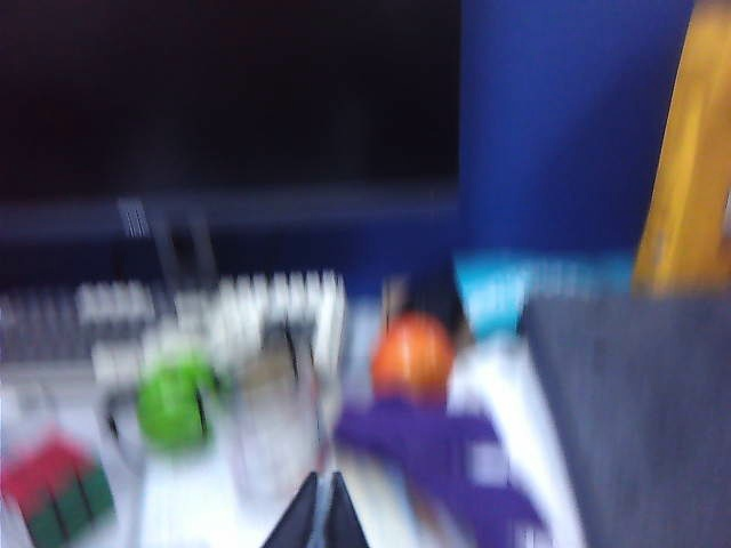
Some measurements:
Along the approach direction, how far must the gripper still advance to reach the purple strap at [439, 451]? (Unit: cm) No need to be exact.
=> Looks like 17 centimeters.
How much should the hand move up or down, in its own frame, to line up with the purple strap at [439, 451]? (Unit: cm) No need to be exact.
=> Move 20 centimeters down.
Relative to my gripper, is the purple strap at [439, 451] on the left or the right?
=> The answer is right.
